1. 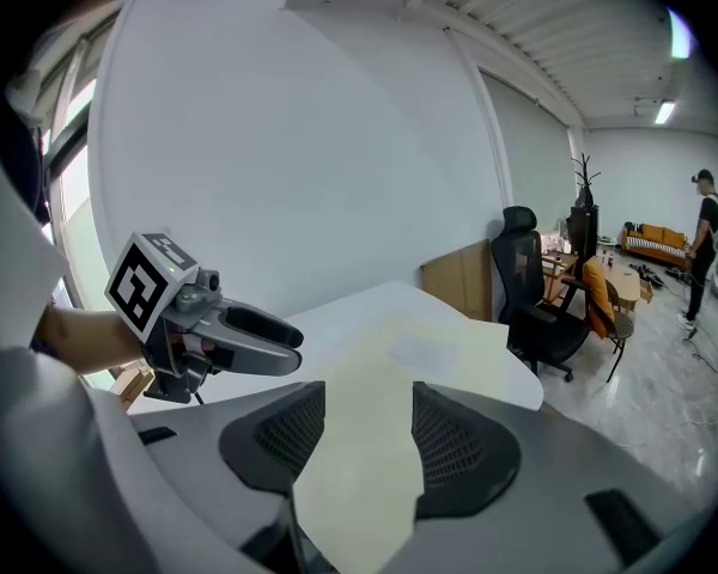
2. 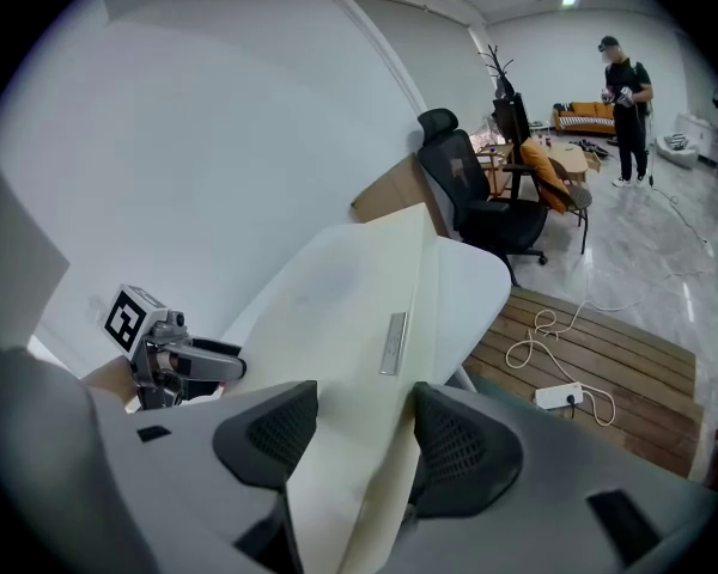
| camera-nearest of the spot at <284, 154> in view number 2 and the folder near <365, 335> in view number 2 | the folder near <365, 335> in view number 2 |
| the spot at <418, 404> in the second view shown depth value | 8.3 cm |
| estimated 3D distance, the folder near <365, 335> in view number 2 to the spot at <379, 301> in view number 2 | 2.3 cm |
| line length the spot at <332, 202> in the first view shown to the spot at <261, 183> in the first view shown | 28.4 cm |
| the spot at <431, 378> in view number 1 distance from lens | 18.8 cm |
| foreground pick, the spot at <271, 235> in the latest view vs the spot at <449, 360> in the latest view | the spot at <449, 360> in the latest view |
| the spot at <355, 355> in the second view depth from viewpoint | 10.3 cm |
